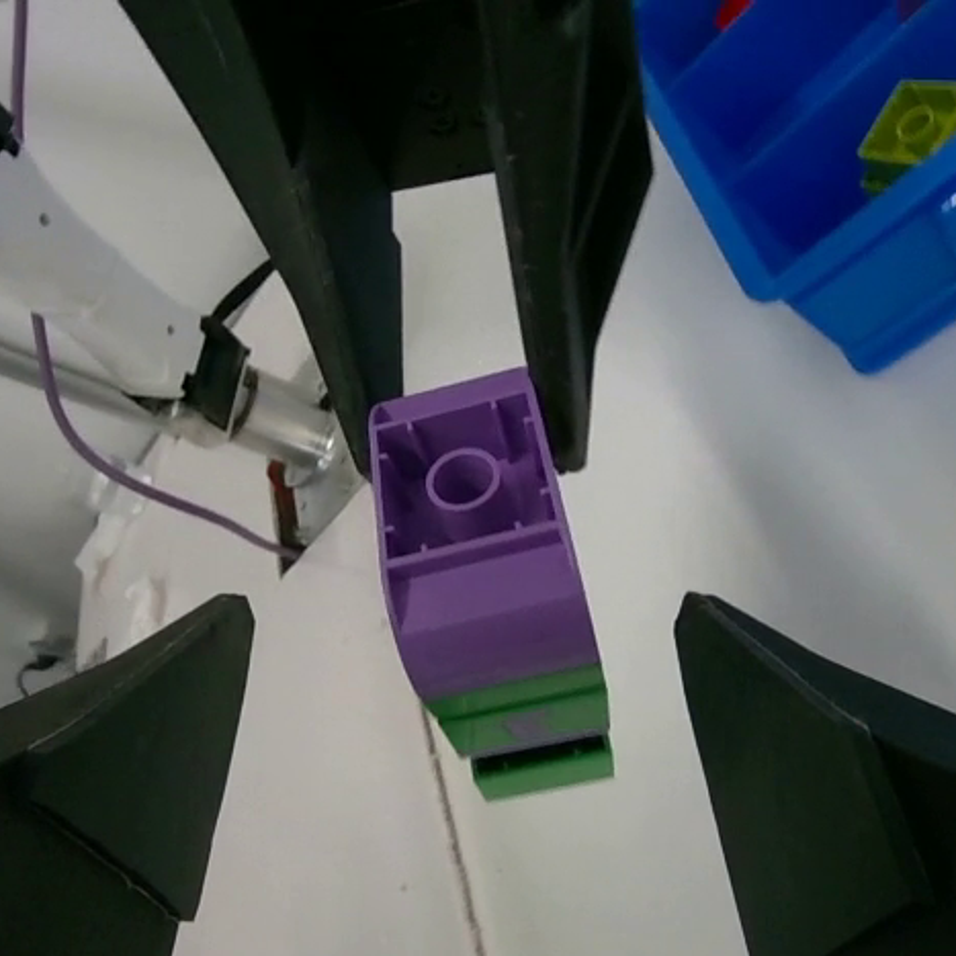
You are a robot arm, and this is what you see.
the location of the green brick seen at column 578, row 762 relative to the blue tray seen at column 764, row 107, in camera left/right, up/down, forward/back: 12.9 centimeters to the left, 25.6 centimeters down and 25.6 centimeters back
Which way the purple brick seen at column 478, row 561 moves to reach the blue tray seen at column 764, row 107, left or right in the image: right.
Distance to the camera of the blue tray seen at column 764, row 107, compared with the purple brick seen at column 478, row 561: farther.
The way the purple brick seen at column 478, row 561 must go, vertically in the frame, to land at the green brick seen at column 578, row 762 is down.
